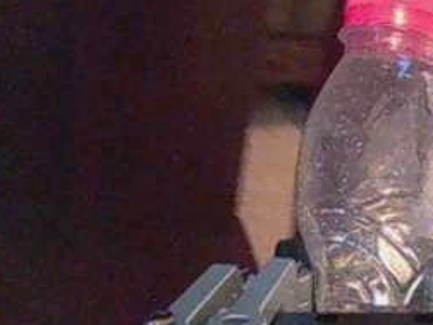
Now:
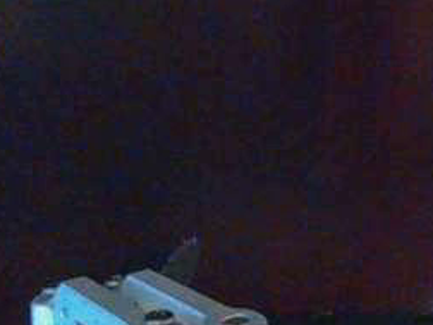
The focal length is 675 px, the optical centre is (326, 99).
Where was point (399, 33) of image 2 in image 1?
[172, 57]
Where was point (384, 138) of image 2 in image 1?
[151, 184]
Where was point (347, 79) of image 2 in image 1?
[104, 111]
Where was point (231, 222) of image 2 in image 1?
out of view
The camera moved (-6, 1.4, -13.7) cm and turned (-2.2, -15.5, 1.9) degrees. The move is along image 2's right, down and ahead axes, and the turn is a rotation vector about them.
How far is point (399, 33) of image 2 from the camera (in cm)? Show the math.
Match in image 1: (172, 57)
Lens distortion: small
With the camera's turn undone = (172, 57) rotated by (2.2, 15.5, -1.9) degrees = (355, 34)
Disparity in x = 355 - 399 = -44 px
Pixels from centre = 355 - 326 = 29 px
Depth = (focal length * move right - pixels from centre * move ahead) / disparity = (675 * (-6) - 29 * (-13.7)) / (-44) = (-4050 - (-397.3)) / (-44) = -3652.7 / (-44) = 83.0 cm
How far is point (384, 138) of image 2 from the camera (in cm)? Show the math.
Match in image 1: (151, 184)
Lens distortion: small
With the camera's turn undone = (151, 184) rotated by (2.2, 15.5, -1.9) degrees = (340, 158)
Disparity in x = 340 - 384 = -44 px
Pixels from centre = 340 - 326 = 14 px
Depth = (focal length * move right - pixels from centre * move ahead) / disparity = (675 * (-6) - 14 * (-13.7)) / (-44) = (-4050 - (-191.8)) / (-44) = -3858.2 / (-44) = 87.7 cm
